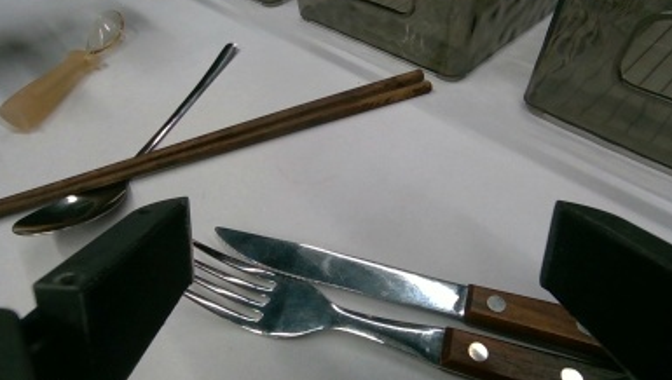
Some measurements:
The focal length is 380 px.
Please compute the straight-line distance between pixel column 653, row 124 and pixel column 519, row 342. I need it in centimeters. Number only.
11.4

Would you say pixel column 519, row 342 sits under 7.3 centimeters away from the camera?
no

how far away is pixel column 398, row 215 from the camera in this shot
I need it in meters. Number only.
0.169

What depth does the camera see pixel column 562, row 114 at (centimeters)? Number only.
19.1

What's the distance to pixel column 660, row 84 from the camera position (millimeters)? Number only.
157

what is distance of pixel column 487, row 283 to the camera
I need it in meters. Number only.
0.145

